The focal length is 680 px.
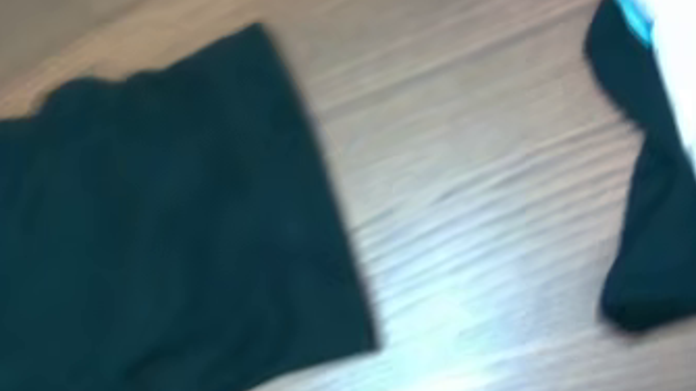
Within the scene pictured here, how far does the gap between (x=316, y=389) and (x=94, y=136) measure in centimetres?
27.2

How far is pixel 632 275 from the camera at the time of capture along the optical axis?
1.397ft

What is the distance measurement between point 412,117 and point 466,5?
0.090m

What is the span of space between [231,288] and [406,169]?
15.1cm

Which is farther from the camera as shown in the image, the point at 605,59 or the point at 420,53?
the point at 420,53

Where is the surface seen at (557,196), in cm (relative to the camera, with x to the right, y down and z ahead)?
(13.5, 0.2, 46.6)

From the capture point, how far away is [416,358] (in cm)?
45.6

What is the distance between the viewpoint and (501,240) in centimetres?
46.6

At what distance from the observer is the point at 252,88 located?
52.9 centimetres

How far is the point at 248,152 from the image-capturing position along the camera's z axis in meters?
0.511

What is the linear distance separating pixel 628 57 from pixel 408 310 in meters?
0.215

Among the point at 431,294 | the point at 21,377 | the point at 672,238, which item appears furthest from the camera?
the point at 21,377

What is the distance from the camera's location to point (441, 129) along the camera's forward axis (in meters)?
0.495

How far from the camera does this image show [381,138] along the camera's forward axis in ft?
1.648

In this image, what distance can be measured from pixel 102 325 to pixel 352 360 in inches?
7.63

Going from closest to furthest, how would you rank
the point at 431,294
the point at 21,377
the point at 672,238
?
the point at 672,238
the point at 431,294
the point at 21,377

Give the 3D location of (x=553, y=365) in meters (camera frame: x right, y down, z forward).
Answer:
(0.129, 0.108, 0.439)

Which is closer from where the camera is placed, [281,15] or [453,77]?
[453,77]

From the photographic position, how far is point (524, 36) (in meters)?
0.500

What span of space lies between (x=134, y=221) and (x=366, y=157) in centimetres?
18.5

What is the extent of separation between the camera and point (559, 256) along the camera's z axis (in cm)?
45.6

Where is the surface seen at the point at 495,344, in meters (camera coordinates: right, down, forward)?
(0.095, 0.098, 0.449)
